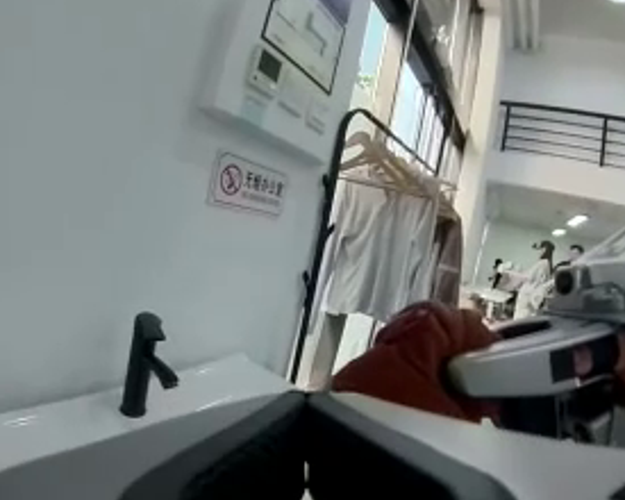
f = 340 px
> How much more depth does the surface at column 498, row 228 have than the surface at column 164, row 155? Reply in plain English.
Close to 491.4 cm.
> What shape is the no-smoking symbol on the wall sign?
A circle with a diagonal bar
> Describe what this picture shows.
A tilted view of a bright indoor space shows a white basin with a black faucet, a rack of hanging clothes by tall windows, a reddish-brown cloth next to a silver-grey mechanical device, and people in the background.
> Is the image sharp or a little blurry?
The image is a little blurry and lacks fine detail.
